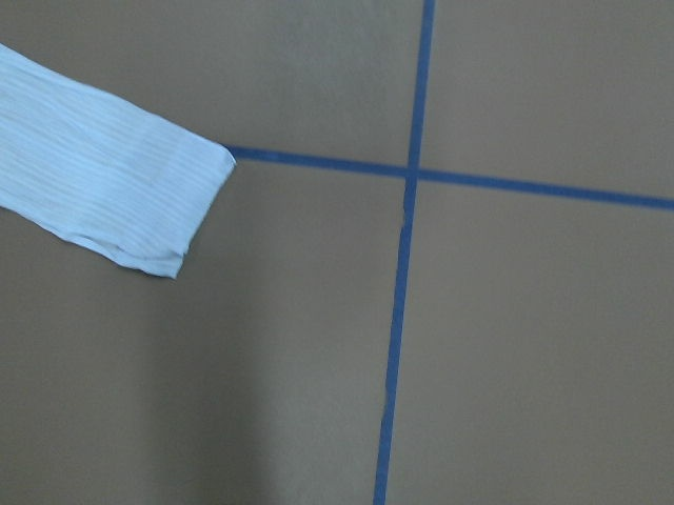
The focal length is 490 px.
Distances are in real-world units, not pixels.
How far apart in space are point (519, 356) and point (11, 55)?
1.624 ft

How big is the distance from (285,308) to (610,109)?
13.11 inches

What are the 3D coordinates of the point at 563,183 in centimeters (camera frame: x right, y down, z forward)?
(19.6, -5.9, 42.4)

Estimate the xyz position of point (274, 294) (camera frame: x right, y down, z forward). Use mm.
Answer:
(-53, 36, 406)

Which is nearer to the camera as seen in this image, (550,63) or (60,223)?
(60,223)

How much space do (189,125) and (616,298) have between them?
0.395 m

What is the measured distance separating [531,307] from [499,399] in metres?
0.082

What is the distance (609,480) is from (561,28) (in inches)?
15.56

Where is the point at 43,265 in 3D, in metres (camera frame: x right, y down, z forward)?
(-0.240, 0.012, 0.397)

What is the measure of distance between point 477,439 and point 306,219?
235 millimetres

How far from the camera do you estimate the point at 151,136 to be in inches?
15.94

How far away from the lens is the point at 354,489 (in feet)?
1.319

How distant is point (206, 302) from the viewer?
40.2 centimetres

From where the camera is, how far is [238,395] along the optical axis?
0.400m

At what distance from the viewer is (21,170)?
15.67 inches

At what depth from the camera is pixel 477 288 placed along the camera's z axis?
0.416 meters

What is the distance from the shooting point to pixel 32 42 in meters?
0.404

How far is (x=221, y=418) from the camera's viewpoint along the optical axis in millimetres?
398

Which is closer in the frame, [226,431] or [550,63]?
[226,431]

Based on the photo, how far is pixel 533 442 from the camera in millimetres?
413
